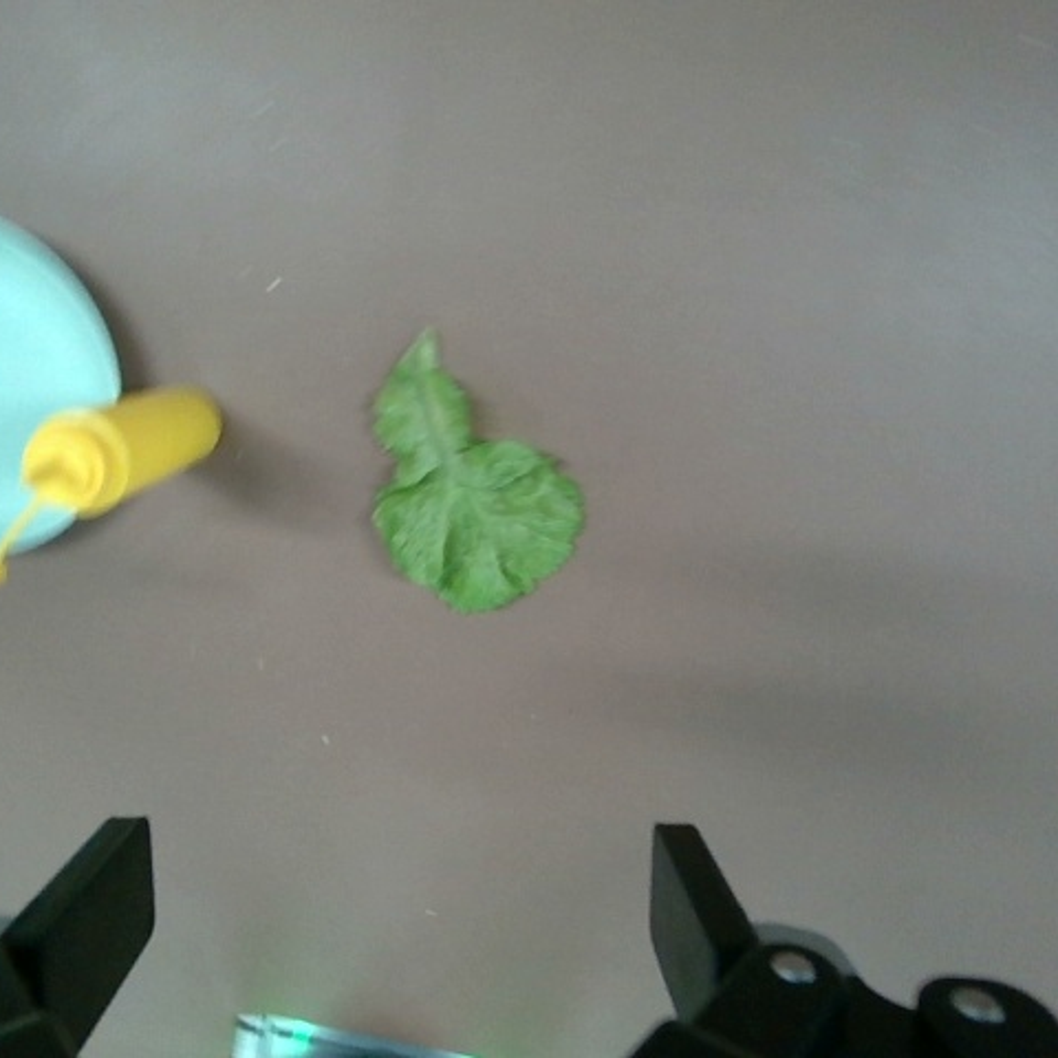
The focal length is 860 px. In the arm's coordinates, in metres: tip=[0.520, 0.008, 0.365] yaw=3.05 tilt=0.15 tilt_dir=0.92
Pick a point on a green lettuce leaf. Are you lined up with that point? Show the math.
Green lettuce leaf: pixel (477, 519)
Where the gripper would land: (488, 490)
Gap right in the picture ≈ -0.007 m
Gap up in the picture ≈ -0.019 m
Picture right, in the arm's axes = (cos(yaw), sin(yaw)) = (cos(3.05), sin(3.05)) = (-0.996, 0.091)
Picture up, in the arm's axes = (-sin(yaw), cos(yaw)) = (-0.091, -0.996)
Move = gap right * picture right + gap up * picture up = -0.007 * (-0.996, 0.091) + (-0.019) * (-0.091, -0.996) = (0.009, 0.018) m
Goal = tip + move = (0.520, 0.008) + (0.009, 0.018) = (0.529, 0.026) m
Distance to move = sqrt(0.009^2 + 0.018^2) = 0.02012 m
Lined up (within 0.02 m)? 0.02012 >= 0.02, so no
